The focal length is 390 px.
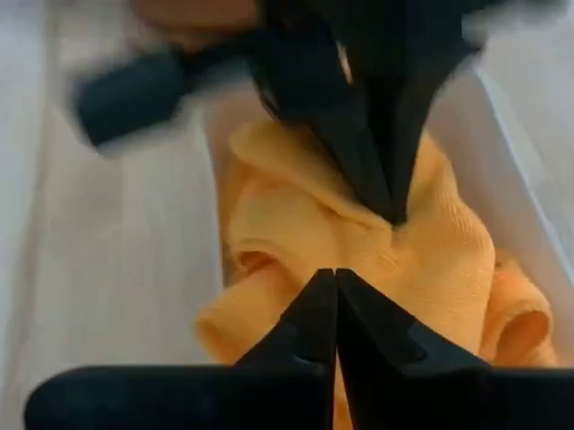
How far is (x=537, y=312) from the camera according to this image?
0.146m

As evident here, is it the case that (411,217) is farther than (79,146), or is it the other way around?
(79,146)

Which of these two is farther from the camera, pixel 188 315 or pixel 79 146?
pixel 79 146

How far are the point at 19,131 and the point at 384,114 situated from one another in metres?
0.240

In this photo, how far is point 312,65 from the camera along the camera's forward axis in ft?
0.402

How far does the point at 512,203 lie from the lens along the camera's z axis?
0.173m

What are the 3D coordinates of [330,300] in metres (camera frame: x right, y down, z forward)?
(0.009, 0.018, 0.083)

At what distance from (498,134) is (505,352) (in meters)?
0.098

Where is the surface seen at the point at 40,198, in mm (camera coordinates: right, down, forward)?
(-148, -10, 237)

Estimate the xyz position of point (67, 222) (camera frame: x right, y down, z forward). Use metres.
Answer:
(-0.128, 0.005, 0.230)

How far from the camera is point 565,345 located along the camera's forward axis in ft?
0.487

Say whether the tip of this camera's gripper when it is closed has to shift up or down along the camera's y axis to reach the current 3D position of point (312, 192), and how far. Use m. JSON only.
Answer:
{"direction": "up", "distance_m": 0.029}

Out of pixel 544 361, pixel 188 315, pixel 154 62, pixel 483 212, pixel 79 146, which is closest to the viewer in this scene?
pixel 154 62

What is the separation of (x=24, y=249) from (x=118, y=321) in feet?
0.237

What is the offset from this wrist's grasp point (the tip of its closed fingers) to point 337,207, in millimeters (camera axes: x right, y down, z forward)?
(7, -22, 58)

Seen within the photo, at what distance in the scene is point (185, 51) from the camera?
12.0cm

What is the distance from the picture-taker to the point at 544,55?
1.006ft

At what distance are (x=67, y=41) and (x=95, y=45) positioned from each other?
2.1 centimetres

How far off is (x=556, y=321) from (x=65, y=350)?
0.750 feet

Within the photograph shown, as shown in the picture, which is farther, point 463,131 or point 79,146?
point 79,146

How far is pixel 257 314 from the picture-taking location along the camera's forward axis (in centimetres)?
14.5

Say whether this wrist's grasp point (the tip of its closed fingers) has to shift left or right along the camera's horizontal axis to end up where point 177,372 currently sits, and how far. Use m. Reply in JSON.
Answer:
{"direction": "left", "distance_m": 0.025}

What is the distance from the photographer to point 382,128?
0.488ft

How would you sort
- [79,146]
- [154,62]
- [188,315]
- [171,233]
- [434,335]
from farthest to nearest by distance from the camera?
[79,146] > [171,233] > [188,315] > [154,62] > [434,335]

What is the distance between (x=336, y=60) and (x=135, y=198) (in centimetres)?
16.3

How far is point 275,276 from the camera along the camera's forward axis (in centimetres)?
15.6

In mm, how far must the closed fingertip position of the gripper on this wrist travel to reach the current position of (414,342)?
44
